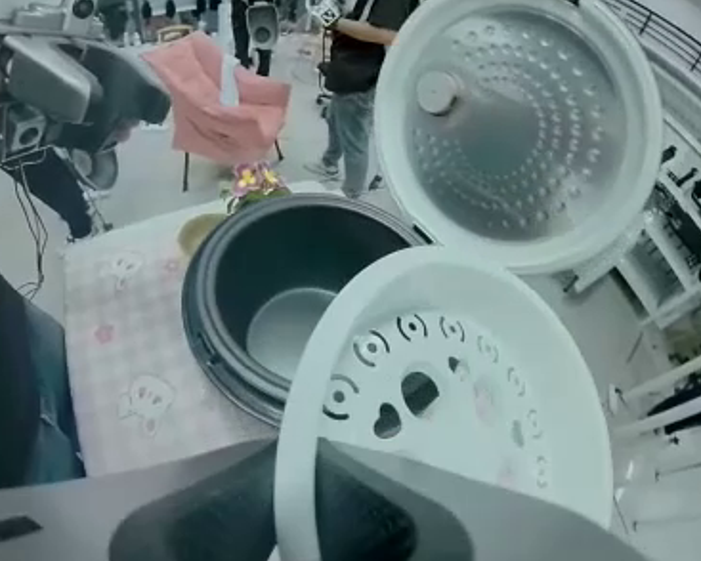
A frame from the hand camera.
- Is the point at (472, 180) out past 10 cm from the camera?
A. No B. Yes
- B
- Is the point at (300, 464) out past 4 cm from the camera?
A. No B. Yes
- B
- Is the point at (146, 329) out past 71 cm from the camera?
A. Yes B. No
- B
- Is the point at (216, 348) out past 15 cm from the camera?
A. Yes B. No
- A
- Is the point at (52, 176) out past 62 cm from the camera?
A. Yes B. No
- A
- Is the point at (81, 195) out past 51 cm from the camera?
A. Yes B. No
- A
